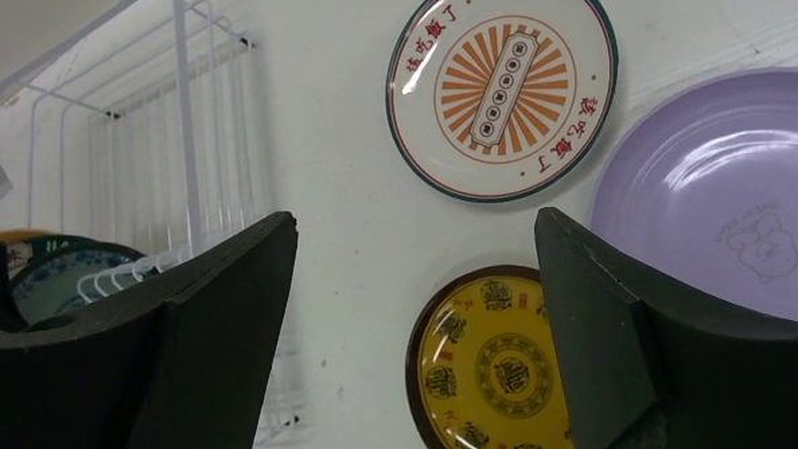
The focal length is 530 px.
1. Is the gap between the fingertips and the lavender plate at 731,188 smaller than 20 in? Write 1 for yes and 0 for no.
1
